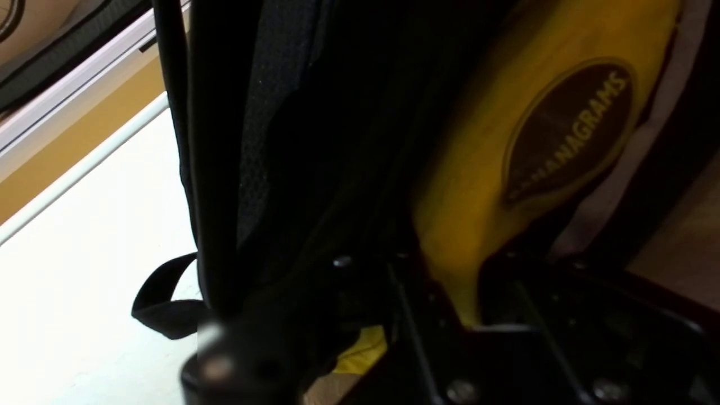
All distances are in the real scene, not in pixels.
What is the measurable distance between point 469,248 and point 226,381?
9.1 cm

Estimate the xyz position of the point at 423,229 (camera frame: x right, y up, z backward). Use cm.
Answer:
(2.2, -0.9, -14.9)

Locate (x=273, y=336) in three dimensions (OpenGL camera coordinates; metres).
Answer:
(-0.020, -0.029, -0.090)

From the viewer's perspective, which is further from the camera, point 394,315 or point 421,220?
point 421,220

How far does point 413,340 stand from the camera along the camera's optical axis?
0.273ft

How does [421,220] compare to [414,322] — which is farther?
[421,220]

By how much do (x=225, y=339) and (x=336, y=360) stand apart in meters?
0.041

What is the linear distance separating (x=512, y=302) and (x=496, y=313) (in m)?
0.018

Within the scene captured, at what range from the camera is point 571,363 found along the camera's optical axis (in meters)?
0.075

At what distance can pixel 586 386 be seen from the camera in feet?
0.231

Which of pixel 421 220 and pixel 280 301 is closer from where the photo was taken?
pixel 280 301

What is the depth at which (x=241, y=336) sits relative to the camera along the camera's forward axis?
0.295 ft

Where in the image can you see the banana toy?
[489, 152]

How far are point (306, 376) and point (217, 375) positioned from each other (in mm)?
22

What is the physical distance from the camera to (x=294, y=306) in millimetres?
100

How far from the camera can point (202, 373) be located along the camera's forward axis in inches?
3.12

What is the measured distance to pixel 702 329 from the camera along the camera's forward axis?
3.74 inches

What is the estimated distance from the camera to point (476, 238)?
141 millimetres
